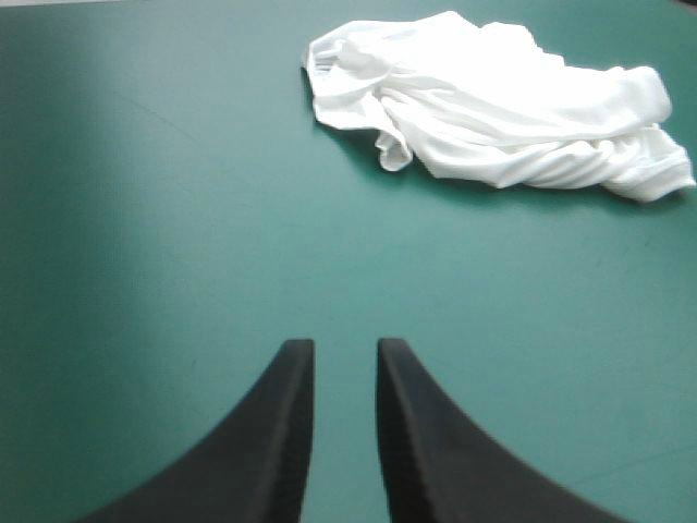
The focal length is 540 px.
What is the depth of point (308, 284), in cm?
34.9
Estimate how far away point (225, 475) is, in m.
0.068
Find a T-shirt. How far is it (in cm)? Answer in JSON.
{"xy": [490, 98], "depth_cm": 48.5}
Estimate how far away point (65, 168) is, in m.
0.403
